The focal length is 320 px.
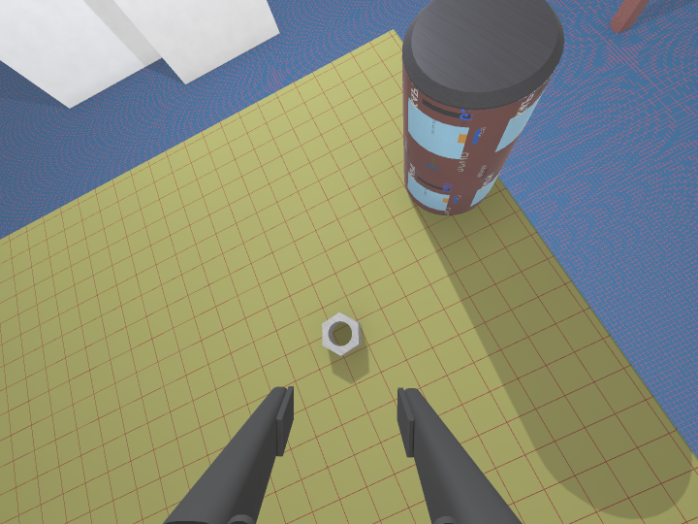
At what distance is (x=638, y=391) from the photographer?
0.20 metres

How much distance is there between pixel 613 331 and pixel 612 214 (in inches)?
14.00

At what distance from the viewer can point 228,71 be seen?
140.5 cm

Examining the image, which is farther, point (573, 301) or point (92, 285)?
point (92, 285)

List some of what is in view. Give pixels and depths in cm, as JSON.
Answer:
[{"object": "nut", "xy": [329, 334], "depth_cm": 22.5}, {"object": "can", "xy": [471, 93], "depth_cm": 12.8}]

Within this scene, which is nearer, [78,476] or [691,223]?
[78,476]

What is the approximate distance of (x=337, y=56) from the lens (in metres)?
1.32

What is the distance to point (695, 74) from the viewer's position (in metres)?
1.04

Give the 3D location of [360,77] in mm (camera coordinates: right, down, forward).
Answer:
(10, -167, 288)

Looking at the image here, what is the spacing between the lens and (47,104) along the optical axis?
1558 mm

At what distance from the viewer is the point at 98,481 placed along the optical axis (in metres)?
0.24

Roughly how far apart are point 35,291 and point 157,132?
1361mm

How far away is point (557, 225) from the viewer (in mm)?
1003

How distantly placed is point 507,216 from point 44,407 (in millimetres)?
399

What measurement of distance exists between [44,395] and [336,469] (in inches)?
9.93

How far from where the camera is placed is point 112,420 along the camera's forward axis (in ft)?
0.82

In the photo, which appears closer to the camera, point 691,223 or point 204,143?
point 204,143

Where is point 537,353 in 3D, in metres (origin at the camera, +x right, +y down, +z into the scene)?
(0.124, 0.060, 0.209)
